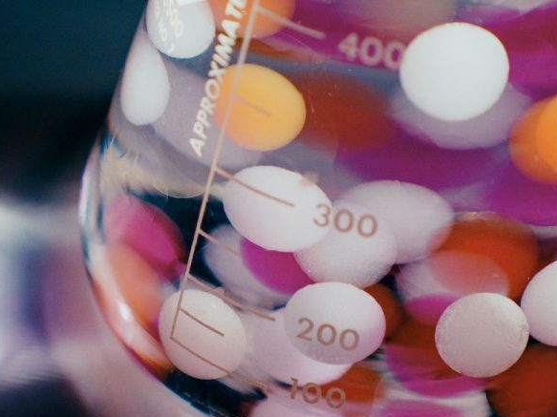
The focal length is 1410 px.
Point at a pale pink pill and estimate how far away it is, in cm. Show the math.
Pixel: (406, 215)
Opposite edges: (356, 185), (443, 239)
Apparent size = √((443 − 356)² + (239 − 185)²) = 102 px
Real size ≈ 1.1 cm
Depth = focal length × real size ÷ apparent size = 1410 × 1.1 ÷ 102 = 15.2 cm
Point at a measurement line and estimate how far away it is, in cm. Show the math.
Pixel: (219, 366)
Opposite edges: (170, 340), (265, 389)
Apparent size = √((265 − 170)² + (389 − 340)²) = 107 px
Real size ≈ 1.2 cm
Depth = focal length × real size ÷ apparent size = 1410 × 1.2 ÷ 107 = 15.8 cm
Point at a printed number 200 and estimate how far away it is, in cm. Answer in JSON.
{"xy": [329, 335], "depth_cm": 15.6}
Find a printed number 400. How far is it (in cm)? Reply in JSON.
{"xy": [372, 51], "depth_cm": 14.5}
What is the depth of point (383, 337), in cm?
15.7
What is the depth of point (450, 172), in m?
0.149
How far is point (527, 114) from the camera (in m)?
0.147
